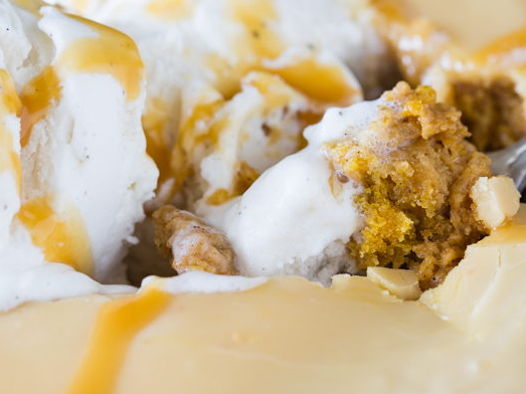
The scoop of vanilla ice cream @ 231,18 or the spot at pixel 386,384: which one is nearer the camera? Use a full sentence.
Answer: Looking at the scoop of vanilla ice cream @ 231,18 and the spot at pixel 386,384, what sits nearer the lens is the spot at pixel 386,384.
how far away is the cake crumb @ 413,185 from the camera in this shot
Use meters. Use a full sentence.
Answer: The cake crumb @ 413,185 sits 0.215 m from the camera.
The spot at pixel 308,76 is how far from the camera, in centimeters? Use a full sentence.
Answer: The depth of the spot at pixel 308,76 is 23.4 cm.
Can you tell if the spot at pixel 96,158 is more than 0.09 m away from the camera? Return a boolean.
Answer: true
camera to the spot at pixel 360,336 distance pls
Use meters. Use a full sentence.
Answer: From where the picture was taken, the spot at pixel 360,336 is about 0.201 m away.
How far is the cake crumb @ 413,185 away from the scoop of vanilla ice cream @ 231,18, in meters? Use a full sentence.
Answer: From the cake crumb @ 413,185 to the scoop of vanilla ice cream @ 231,18 it is 0.043 m.
